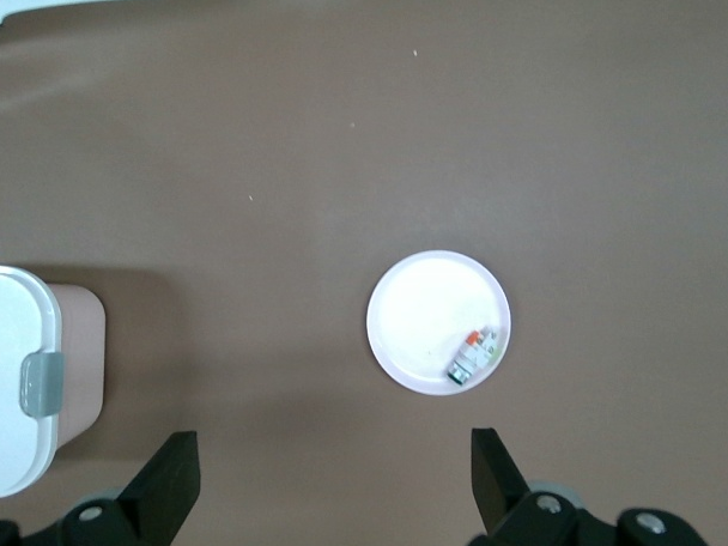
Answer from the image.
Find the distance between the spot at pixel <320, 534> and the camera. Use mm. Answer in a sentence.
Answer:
The distance between the lens and the spot at pixel <320, 534> is 616 millimeters.
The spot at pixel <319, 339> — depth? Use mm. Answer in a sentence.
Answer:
The depth of the spot at pixel <319, 339> is 619 millimeters.
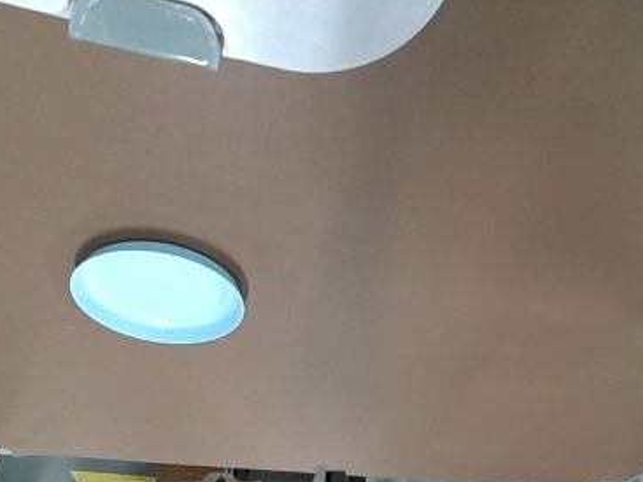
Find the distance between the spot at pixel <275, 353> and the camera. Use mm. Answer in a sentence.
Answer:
The distance between the lens and the spot at pixel <275, 353> is 851 millimeters.
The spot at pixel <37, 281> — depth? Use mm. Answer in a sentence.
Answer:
The depth of the spot at pixel <37, 281> is 742 millimeters.
